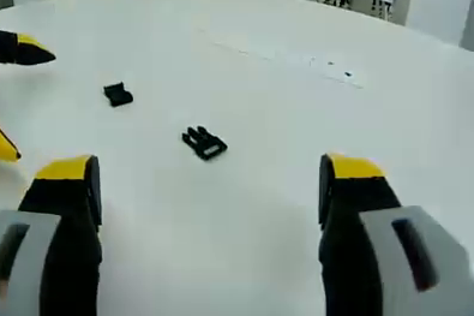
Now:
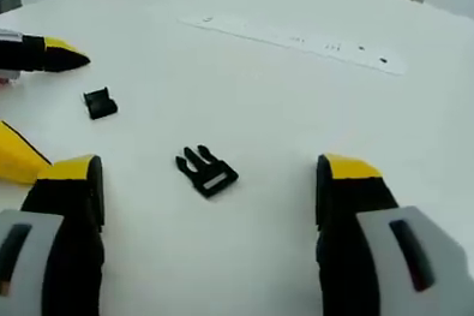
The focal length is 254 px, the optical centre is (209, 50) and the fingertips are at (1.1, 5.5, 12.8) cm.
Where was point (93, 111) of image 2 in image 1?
[114, 100]
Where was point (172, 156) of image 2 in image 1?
[177, 133]
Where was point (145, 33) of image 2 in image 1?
[140, 39]
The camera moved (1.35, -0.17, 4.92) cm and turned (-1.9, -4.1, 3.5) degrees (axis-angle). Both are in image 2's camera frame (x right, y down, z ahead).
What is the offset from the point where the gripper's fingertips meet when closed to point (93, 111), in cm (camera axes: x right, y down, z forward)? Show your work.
In image 1: (114, 100)
Lens distortion: too large to triangulate
Estimated depth ≈ 15.4 cm
Right of the camera ≈ -7.8 cm
Down from the camera ≈ 4.1 cm
From the fingertips = (right, down, depth) - fingertips = (-7.8, 4.1, 15.4) - (1.1, 5.5, 12.8) = (-8.9, -1.4, 2.6) cm
Between the fingers? no
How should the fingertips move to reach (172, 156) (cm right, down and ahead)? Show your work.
In image 1: (177, 133)
Lens distortion: too large to triangulate
Estimated depth ≈ 12.8 cm
Right of the camera ≈ -2.0 cm
Down from the camera ≈ 5.8 cm
From the fingertips = (right, down, depth) - fingertips = (-2.0, 5.8, 12.8) - (1.1, 5.5, 12.8) = (-3.1, 0.3, 0.0) cm
Between the fingers? maybe
